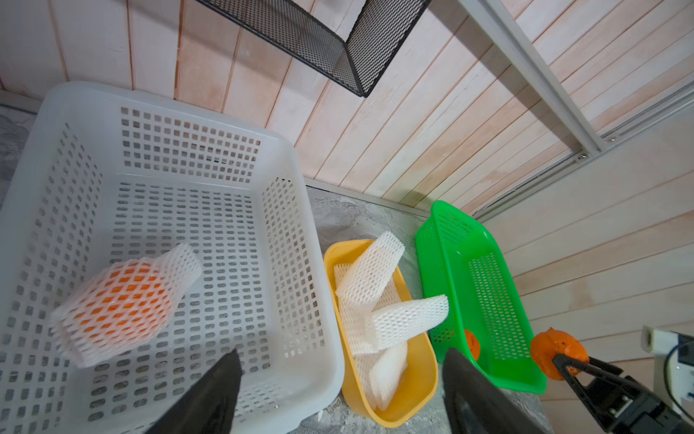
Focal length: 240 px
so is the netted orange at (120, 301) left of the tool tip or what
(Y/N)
Y

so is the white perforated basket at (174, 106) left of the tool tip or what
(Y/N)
Y

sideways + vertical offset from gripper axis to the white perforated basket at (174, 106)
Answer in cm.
Move the gripper 20.1 centimetres to the left and 7.2 centimetres up.

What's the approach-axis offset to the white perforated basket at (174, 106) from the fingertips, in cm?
25.9 centimetres from the fingertips.

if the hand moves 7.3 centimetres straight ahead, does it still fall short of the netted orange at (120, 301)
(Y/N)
Y

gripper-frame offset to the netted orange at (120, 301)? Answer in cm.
The hand-frame displacement from the fingertips to the netted orange at (120, 301) is 19.2 centimetres to the left, 6.5 centimetres down and 9.7 centimetres forward.

